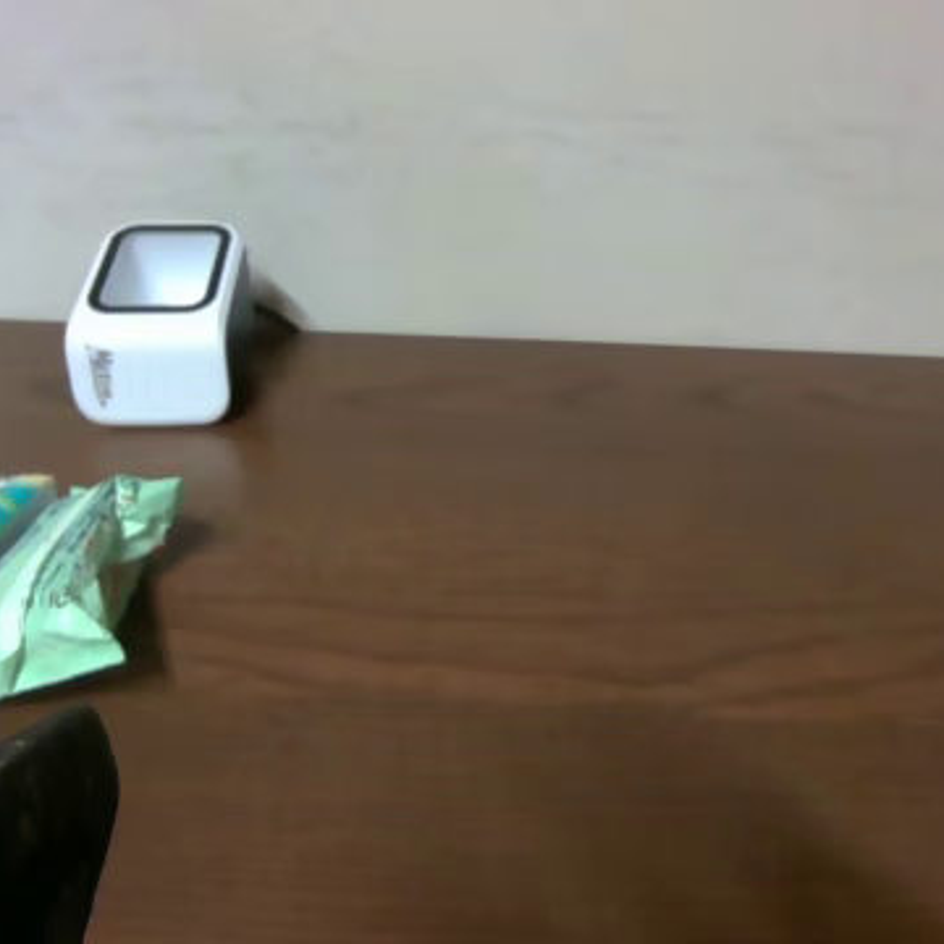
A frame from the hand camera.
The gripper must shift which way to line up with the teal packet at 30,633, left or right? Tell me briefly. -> My answer: left.
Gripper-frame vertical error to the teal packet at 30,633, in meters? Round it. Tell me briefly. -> You'd move 0.11m down.
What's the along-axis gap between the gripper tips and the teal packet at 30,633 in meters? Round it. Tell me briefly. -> 0.17m in the pointing direction.
